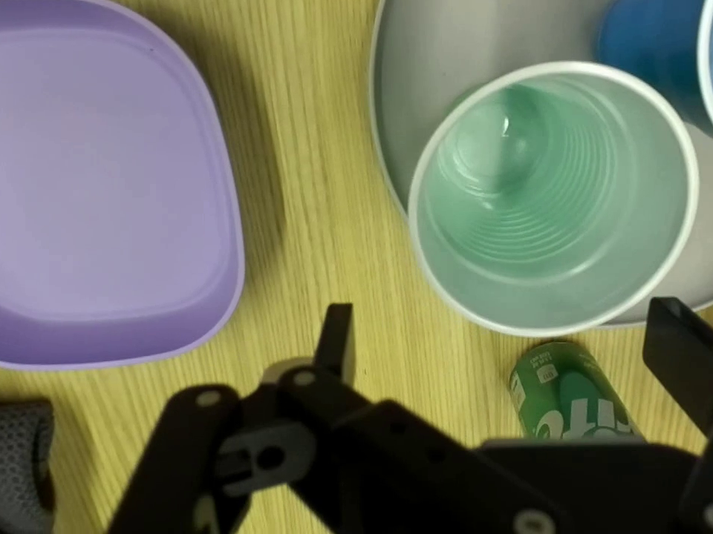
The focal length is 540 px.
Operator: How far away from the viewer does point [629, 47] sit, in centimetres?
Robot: 22.0
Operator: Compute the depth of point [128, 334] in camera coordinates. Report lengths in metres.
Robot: 0.316
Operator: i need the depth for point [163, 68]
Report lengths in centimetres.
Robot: 27.2
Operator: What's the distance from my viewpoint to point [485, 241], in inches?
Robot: 10.2
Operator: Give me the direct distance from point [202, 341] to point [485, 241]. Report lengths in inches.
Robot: 6.2
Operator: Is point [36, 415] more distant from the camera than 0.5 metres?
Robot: no
